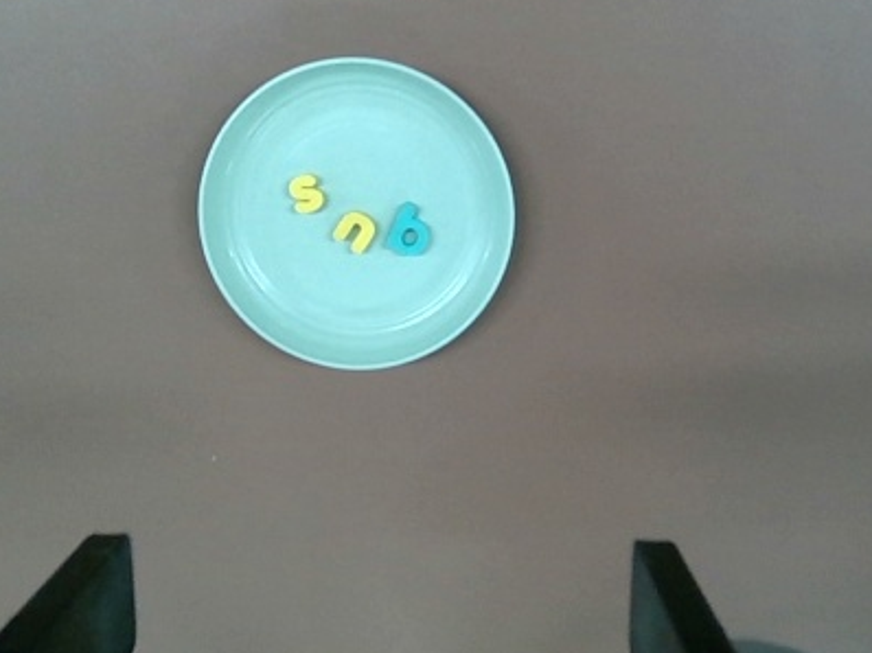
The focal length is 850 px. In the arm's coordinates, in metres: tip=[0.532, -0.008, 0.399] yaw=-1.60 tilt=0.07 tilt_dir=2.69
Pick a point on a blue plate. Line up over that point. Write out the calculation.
Blue plate: at (388, 139)
Where the gripper would land: (439, 235)
Gap right in the image ≈ -0.032 m
Gap up in the image ≈ 0.063 m
Image right, in the arm's axes = (cos(yaw), sin(yaw)) = (cos(-1.60), sin(-1.60)) = (-0.029, -1.000)
Image up, in the arm's axes = (-sin(yaw), cos(yaw)) = (1.000, -0.029)
Move = gap right * image right + gap up * image up = -0.032 * (-0.029, -1.000) + 0.063 * (1.000, -0.029) = (0.064, 0.030) m
Target = tip + move = (0.532, -0.008) + (0.064, 0.030) = (0.596, 0.022) m
Length of the move = sqrt(0.064^2 + 0.030^2) = 0.071 m
Lined up before moving (within 0.02 m)? 0.071 >= 0.02, so no
